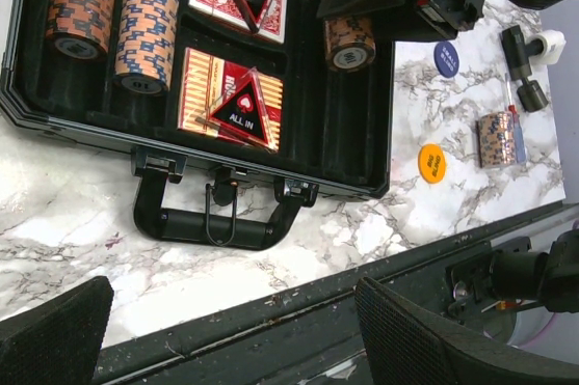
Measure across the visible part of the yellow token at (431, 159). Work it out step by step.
Physical span: about 4.9 cm
Endpoints: (431, 143), (431, 183)
Span in pixels = 183 - 143 = 40 px
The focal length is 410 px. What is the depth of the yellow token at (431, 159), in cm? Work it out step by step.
Distance = focal length * physical span / span in pixels = 410 * 4.9 / 40 = 50.2 cm
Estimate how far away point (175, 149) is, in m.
0.281
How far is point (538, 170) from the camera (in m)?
0.640
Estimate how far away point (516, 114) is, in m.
0.591
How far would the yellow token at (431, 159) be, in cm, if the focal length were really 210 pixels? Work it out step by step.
Distance = focal length * physical span / span in pixels = 210 * 4.9 / 40 = 25.7 cm
